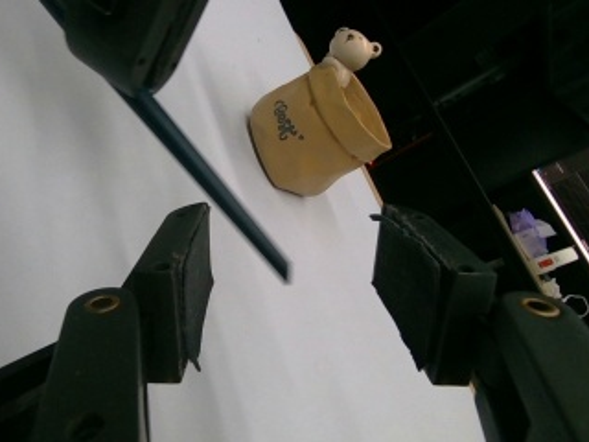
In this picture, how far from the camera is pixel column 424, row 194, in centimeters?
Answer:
From the viewpoint of this photo, pixel column 424, row 194 is 184.1 centimeters away.
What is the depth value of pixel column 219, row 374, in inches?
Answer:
The range from the camera to pixel column 219, row 374 is 6.6 inches.
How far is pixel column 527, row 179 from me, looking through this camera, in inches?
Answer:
Seen from the camera, pixel column 527, row 179 lies at a depth of 61.4 inches.
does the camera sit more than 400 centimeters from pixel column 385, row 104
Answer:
no
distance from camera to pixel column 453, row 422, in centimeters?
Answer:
Pixel column 453, row 422 sits 34.8 centimeters from the camera.
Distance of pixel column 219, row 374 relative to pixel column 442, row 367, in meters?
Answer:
The actual distance between pixel column 442, row 367 and pixel column 219, row 374 is close to 0.114 meters.
